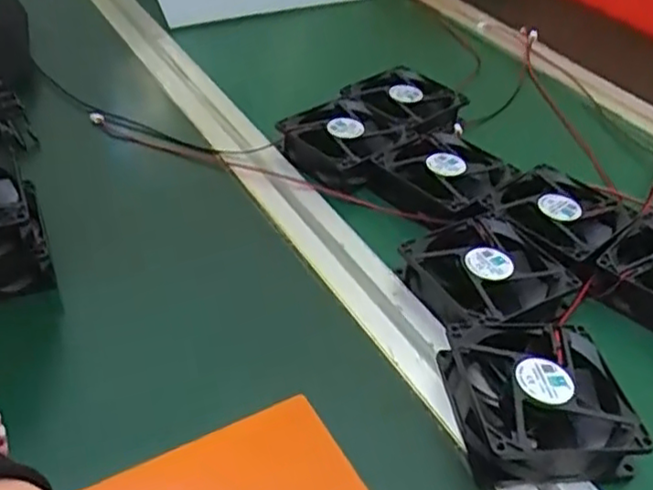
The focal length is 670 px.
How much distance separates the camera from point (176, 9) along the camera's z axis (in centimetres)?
62.1

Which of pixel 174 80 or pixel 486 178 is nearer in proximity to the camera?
pixel 486 178

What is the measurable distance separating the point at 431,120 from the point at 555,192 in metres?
0.124

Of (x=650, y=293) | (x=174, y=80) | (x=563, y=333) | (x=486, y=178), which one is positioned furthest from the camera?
(x=174, y=80)

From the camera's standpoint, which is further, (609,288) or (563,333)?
(609,288)

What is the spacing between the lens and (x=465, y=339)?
0.346m

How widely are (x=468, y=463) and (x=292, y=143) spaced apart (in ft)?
0.910

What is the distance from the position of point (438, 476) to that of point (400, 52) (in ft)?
2.437

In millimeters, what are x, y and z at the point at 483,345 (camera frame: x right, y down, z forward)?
(81, 52, 347)

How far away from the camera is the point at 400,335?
391mm

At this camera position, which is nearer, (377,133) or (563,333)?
(563,333)

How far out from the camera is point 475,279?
38.7cm

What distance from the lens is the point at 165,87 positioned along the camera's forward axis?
79.6 centimetres

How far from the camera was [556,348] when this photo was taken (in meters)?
0.348

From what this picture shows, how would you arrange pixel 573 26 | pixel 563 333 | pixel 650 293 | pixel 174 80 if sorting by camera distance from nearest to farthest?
1. pixel 563 333
2. pixel 650 293
3. pixel 573 26
4. pixel 174 80

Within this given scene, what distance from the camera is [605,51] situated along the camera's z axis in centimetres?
70.4

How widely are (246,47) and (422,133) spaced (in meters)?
0.390

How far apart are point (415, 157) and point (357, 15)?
408mm

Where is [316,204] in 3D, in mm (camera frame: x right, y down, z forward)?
(-7, -28, 461)

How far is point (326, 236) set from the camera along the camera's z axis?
0.442m

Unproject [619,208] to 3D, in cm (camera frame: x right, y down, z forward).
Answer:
(19.8, -2.4, 45.2)

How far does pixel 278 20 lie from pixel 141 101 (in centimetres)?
22.3

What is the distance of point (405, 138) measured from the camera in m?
0.508
